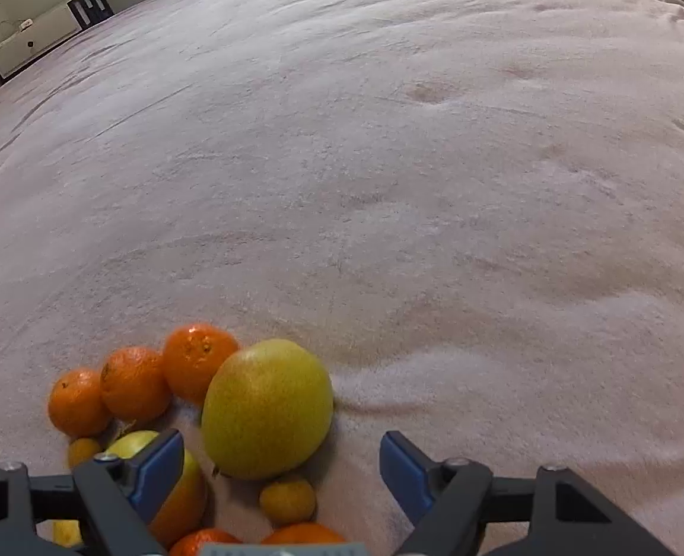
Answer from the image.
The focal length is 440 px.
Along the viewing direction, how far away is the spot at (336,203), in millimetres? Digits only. 319
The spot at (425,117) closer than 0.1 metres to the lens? No.
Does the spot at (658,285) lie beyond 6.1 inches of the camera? Yes.
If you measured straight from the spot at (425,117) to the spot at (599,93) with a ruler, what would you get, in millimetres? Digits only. 184
